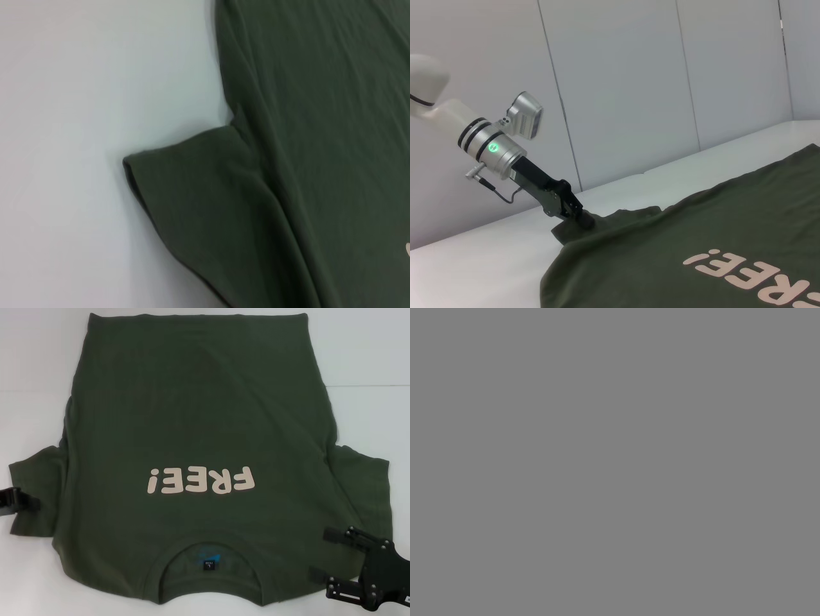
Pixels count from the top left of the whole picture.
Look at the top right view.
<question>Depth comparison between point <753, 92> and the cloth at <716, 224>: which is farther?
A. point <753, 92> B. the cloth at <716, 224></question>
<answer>A</answer>
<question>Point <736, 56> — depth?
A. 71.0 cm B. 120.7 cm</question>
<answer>B</answer>
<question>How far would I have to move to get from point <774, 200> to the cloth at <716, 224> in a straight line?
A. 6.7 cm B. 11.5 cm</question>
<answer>B</answer>
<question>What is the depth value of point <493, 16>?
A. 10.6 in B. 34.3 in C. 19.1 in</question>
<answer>B</answer>
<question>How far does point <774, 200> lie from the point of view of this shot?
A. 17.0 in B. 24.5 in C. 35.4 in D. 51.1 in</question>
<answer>B</answer>
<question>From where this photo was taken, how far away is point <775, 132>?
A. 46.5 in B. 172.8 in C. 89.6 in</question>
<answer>A</answer>
